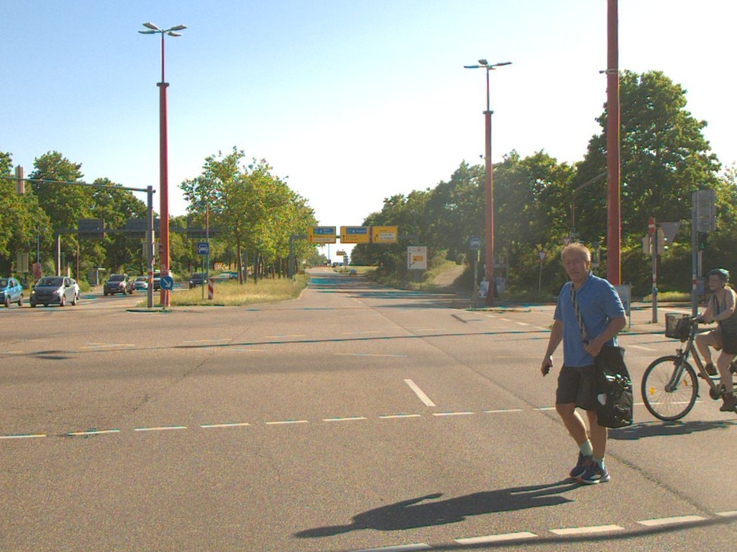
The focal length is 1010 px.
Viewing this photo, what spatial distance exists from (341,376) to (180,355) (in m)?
4.91

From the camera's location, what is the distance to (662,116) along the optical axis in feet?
215

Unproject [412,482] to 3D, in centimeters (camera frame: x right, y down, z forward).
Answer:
(34, 152, 784)

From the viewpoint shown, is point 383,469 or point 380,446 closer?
point 383,469

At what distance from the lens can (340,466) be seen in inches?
331

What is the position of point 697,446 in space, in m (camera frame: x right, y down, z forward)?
(3.09, 1.54, 9.68)

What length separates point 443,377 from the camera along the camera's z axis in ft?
52.1

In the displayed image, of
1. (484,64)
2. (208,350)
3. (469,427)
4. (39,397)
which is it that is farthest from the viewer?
(484,64)

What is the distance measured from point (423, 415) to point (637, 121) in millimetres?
58173

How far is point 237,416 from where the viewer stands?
11349 mm

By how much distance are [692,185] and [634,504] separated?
59533mm

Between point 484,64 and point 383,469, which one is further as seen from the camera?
point 484,64

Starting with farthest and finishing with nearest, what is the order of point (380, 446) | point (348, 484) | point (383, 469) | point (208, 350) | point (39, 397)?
point (208, 350)
point (39, 397)
point (380, 446)
point (383, 469)
point (348, 484)

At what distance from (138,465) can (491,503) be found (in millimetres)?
3062

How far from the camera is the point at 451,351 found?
20894 mm

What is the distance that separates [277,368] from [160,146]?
32292mm

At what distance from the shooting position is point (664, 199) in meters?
67.0

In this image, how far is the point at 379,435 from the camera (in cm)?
1011

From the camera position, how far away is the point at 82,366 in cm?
1703

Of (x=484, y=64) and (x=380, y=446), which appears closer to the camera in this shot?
(x=380, y=446)

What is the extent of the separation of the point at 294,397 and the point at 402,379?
105 inches

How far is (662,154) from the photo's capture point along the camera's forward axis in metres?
67.4

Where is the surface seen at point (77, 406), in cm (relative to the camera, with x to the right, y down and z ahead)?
(-350, 150, 1197)
